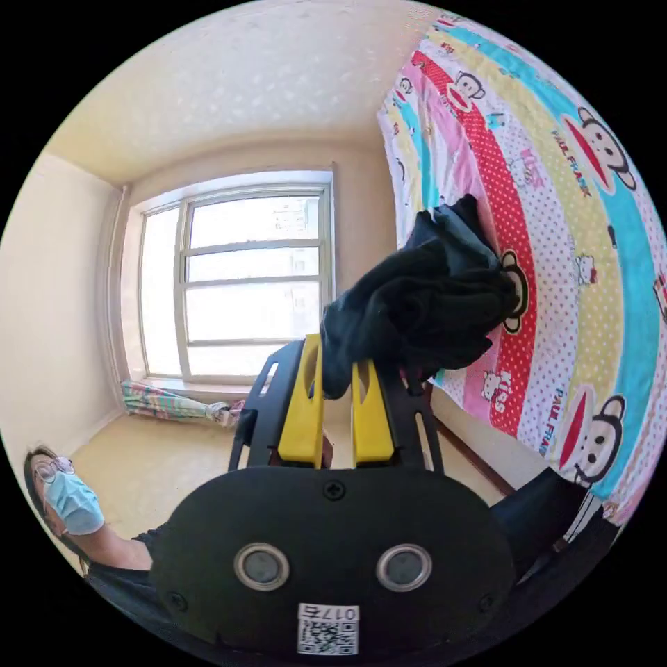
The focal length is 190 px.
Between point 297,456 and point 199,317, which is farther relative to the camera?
point 199,317

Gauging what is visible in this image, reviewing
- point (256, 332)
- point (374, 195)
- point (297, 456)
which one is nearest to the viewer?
point (297, 456)

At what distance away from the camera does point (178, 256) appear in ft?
4.101

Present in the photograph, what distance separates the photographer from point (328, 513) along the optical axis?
1.53 inches

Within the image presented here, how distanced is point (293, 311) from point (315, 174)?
3.490 feet

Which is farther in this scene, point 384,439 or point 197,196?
point 197,196

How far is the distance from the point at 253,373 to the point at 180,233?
1.374 meters

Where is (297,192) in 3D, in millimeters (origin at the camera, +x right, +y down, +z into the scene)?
(-291, -1179, 1278)

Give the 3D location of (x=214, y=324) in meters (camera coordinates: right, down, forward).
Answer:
(-0.974, -0.138, 1.418)

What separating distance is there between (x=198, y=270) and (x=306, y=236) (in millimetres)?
938

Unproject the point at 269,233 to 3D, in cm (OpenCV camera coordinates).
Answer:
(-50.2, -84.1, 134.2)

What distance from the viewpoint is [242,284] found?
1.380m

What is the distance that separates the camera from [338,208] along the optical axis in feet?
3.737

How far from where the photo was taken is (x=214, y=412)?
1224 millimetres

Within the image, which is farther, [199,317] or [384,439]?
[199,317]

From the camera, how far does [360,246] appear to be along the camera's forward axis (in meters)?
1.197

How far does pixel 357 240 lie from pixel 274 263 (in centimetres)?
64.7

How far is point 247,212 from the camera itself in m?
1.295

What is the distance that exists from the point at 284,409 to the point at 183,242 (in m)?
1.939

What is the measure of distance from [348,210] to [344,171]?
326 mm

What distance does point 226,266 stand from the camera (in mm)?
1352

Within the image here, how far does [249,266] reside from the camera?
1370 mm

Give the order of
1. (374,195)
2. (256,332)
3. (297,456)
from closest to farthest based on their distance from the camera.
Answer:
(297,456), (374,195), (256,332)
